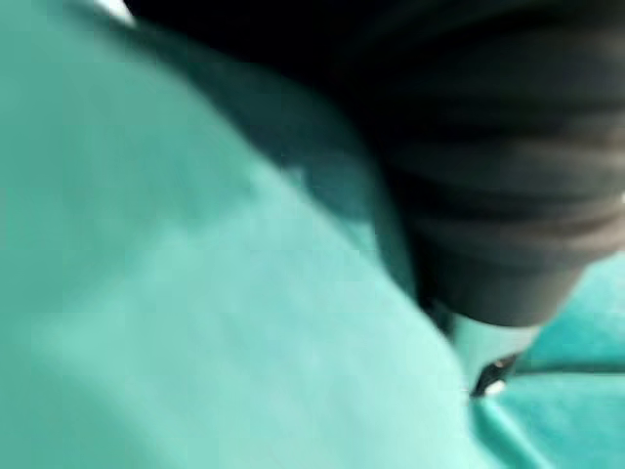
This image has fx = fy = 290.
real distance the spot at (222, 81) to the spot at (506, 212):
9 centimeters
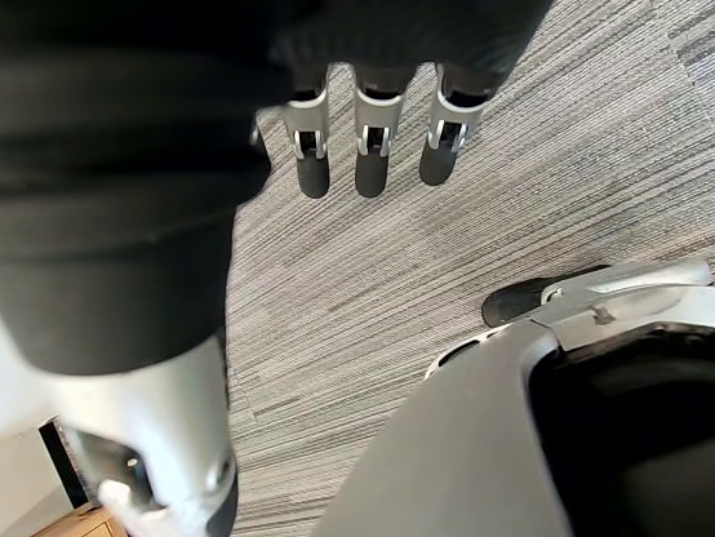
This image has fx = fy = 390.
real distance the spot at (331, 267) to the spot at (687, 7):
57 centimeters
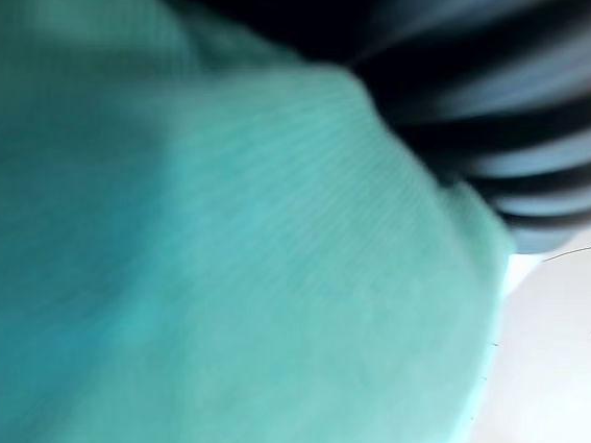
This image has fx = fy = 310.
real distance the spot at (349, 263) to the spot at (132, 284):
4 centimeters
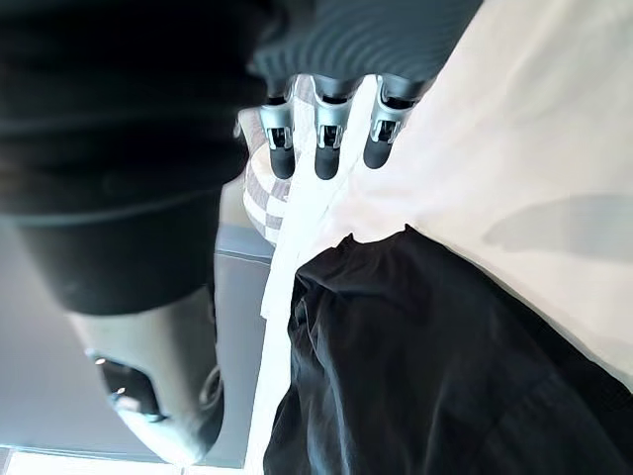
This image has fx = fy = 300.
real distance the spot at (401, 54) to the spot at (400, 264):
21 centimeters
